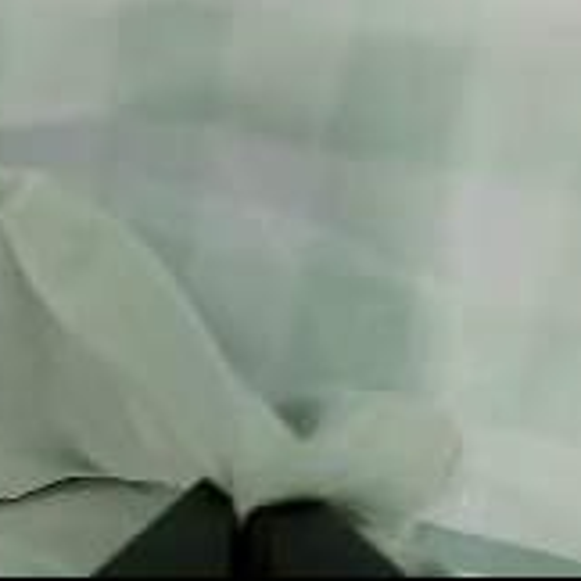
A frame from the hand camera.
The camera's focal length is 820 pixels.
From the viewpoint of this photo, the surface at 546,396 is 0.272m away.
The surface at 12,464 and the surface at 159,249 are 0.092m apart.
From the viewpoint of this photo, the surface at 12,464 is 0.282m away.
